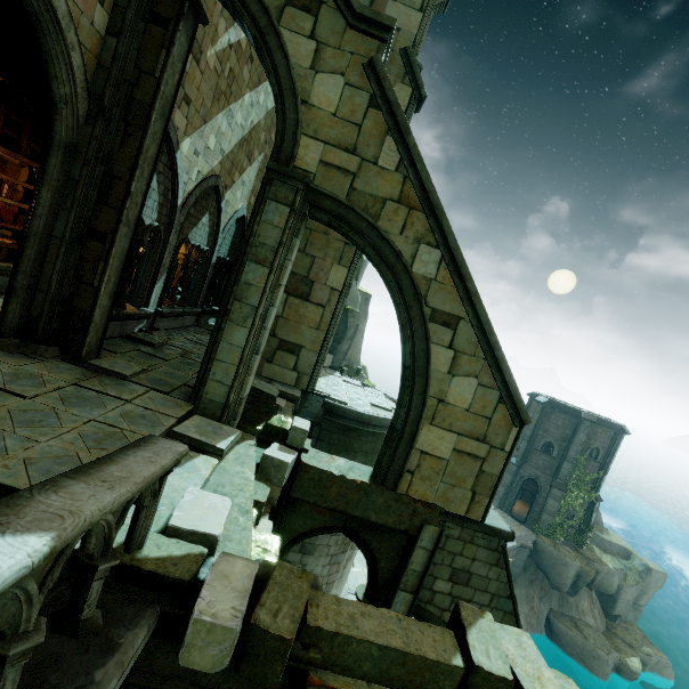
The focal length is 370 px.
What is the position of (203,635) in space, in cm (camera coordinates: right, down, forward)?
(-106, 219, 273)

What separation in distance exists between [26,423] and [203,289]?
36.5 feet

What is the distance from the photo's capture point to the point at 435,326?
6912mm

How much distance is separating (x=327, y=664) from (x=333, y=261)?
930cm

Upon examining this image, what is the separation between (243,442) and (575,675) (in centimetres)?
3108

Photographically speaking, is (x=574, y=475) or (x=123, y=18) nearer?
(x=123, y=18)

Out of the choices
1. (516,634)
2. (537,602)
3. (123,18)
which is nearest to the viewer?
(516,634)

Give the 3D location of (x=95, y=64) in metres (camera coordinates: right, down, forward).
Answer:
(-4.21, -4.73, 6.18)

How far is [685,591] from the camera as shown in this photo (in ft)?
182

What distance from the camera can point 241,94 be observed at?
12.3 metres

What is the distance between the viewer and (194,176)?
433 inches

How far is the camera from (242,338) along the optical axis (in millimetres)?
6664

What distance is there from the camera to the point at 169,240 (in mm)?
10688

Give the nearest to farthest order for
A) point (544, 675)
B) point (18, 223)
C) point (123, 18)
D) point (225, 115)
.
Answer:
point (544, 675), point (123, 18), point (18, 223), point (225, 115)

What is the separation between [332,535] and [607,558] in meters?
28.8

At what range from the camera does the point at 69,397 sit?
5.52 metres

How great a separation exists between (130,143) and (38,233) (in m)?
2.24

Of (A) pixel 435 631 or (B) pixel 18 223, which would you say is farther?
(B) pixel 18 223

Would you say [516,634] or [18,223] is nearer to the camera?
[516,634]

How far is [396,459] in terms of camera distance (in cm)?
720

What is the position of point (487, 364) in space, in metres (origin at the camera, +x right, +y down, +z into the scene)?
(2.76, 0.39, 7.04)

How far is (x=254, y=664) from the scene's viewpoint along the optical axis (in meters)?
2.81

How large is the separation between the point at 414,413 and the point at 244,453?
325 cm
